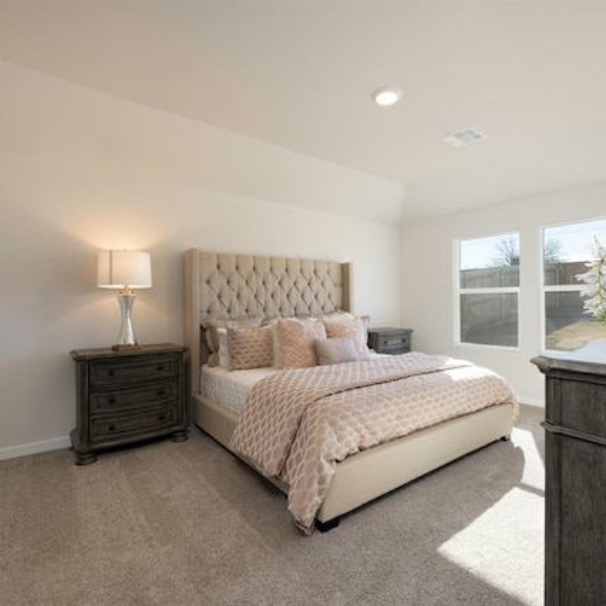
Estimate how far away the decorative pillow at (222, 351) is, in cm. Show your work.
Edge pixels: (222, 327), (225, 369)
Real size: about 38.0 cm
Size in pixels = sqrt((225 - 222)^2 + (369 - 327)^2) = 42 px
Focal length: about 370 px
Depth = focal length * real size / size in pixels = 370 * 38.0 / 42 = 334.8 cm
